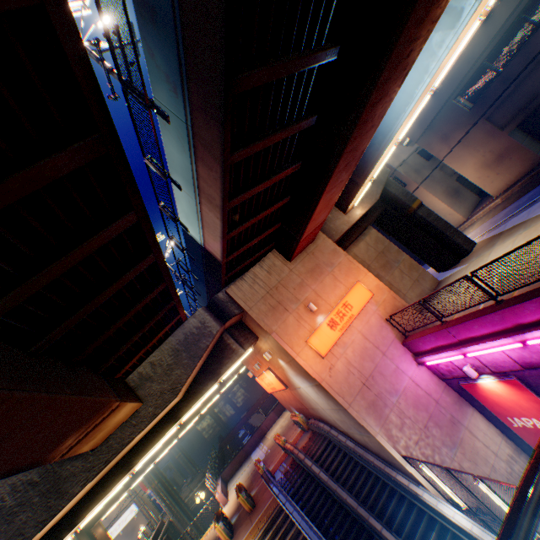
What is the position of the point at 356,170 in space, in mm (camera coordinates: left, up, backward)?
(-4615, 5335, -14406)

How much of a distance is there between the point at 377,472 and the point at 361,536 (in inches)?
95.7

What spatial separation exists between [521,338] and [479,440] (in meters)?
6.50

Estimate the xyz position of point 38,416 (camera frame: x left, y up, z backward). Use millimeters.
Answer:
(4369, -2762, -5094)

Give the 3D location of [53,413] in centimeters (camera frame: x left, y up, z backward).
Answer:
(441, -293, -550)

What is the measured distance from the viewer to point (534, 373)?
9109 millimetres

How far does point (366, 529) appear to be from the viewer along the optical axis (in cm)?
1121

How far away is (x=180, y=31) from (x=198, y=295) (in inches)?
604

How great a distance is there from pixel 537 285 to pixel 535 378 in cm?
320

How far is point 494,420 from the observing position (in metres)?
12.0

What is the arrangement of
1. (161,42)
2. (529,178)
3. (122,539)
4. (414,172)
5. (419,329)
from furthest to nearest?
1. (122,539)
2. (414,172)
3. (529,178)
4. (419,329)
5. (161,42)

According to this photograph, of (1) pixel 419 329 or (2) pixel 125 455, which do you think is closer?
(2) pixel 125 455

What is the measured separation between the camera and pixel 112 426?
9898mm

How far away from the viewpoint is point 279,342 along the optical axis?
12344 mm

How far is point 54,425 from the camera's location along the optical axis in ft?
19.5

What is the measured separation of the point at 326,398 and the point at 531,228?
1316 cm

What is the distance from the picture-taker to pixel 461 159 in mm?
24797

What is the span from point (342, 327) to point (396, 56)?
10.3m

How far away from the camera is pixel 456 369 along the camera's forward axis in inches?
456

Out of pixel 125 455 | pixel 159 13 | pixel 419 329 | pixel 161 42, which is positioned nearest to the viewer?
pixel 159 13

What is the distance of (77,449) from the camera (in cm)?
850

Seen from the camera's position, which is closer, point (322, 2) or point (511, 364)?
point (322, 2)
